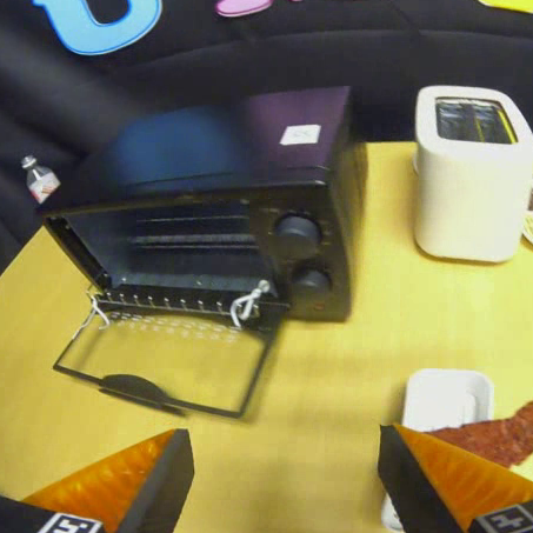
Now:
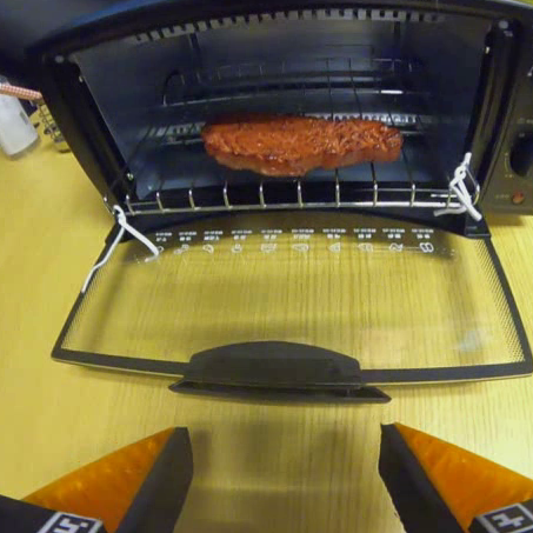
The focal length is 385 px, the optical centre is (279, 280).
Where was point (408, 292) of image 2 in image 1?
[236, 358]
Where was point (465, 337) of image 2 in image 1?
[258, 391]
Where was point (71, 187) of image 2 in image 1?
hidden
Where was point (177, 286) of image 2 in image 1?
[126, 339]
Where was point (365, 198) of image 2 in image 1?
[211, 304]
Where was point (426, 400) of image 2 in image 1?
[220, 422]
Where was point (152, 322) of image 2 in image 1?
[110, 357]
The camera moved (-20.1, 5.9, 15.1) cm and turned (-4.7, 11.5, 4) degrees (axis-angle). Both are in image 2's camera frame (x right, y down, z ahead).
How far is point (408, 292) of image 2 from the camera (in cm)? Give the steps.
Same point in image 1: (236, 358)
Lens distortion: too large to triangulate
Depth by eye ≈ 23.7 cm
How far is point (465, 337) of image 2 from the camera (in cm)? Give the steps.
Same point in image 1: (258, 391)
Lens distortion: too large to triangulate
Depth by eye ≈ 21.5 cm
